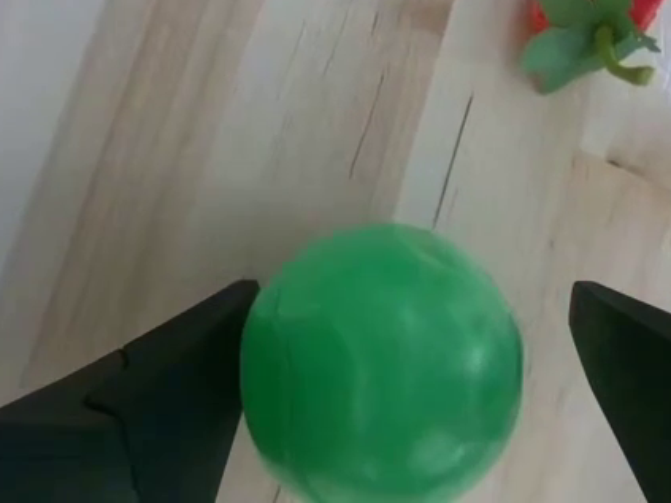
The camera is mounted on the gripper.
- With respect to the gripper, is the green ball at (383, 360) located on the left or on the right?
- Left.
